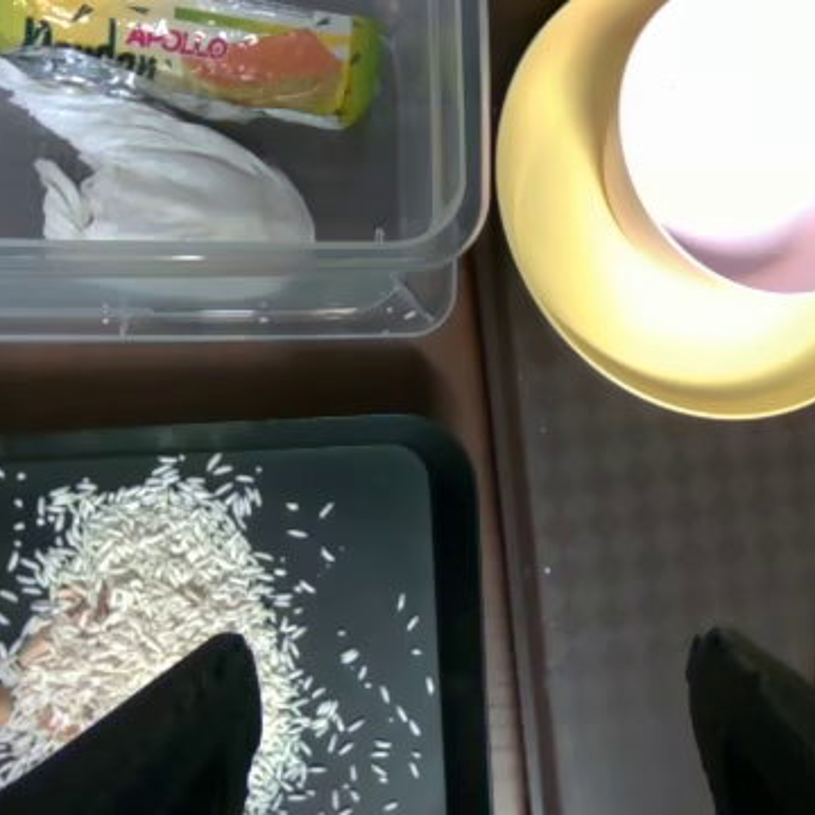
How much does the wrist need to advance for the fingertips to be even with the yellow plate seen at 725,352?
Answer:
21.4 centimetres from the fingertips.
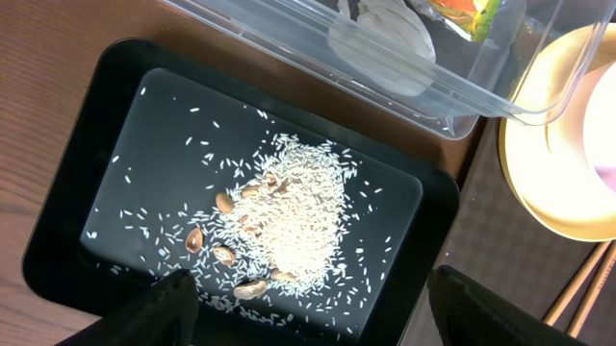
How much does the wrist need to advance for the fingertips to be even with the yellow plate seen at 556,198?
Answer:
17.7 centimetres from the fingertips.
